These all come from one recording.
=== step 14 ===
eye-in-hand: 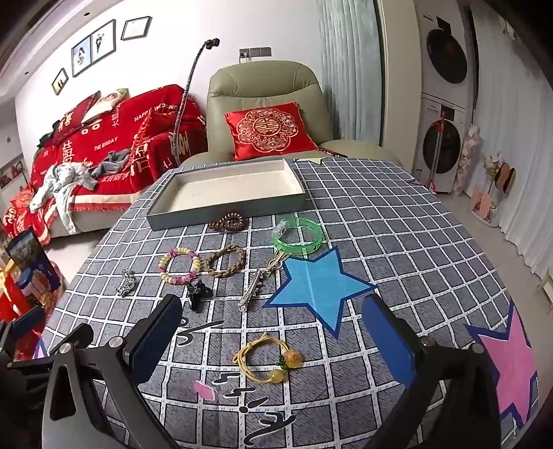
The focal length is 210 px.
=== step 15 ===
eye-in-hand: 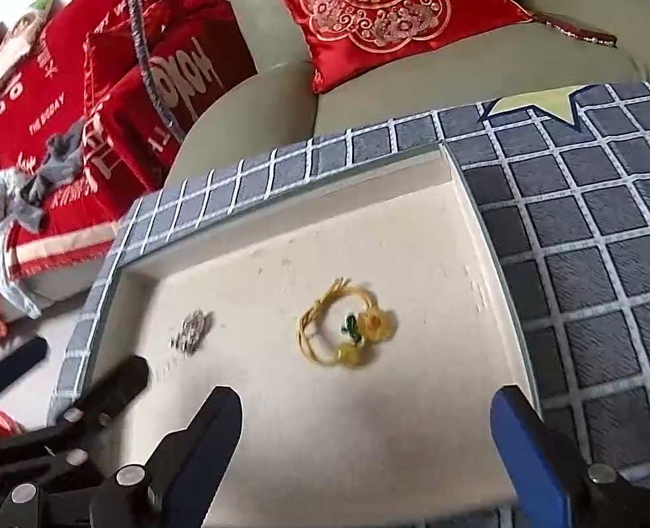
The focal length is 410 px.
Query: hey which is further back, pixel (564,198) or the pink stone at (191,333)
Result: pink stone at (191,333)
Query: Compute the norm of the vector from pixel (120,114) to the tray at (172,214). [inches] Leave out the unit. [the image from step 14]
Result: 67.2
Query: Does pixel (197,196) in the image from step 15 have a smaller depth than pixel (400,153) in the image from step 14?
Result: yes
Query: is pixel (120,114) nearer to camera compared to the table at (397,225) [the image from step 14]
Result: no
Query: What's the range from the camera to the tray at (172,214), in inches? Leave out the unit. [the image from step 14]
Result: 13.4
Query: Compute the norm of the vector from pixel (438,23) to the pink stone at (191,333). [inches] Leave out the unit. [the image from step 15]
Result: 24.9
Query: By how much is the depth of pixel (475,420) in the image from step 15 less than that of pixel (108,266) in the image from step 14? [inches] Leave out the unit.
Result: 4.8
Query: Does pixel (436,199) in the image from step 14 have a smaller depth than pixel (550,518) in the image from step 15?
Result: no
